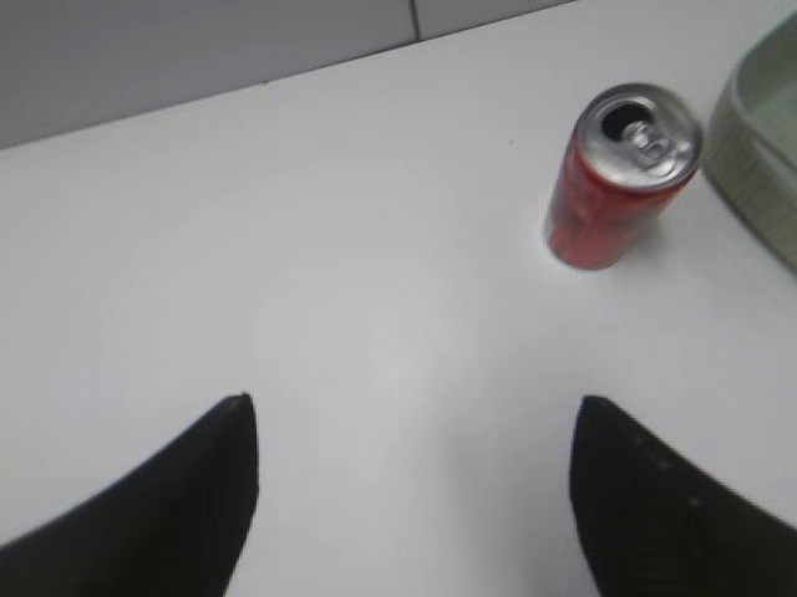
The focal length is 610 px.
How far would the fingers have to move in a straight line to touch the red drink can at (619,174)?
Answer: ~192 millimeters
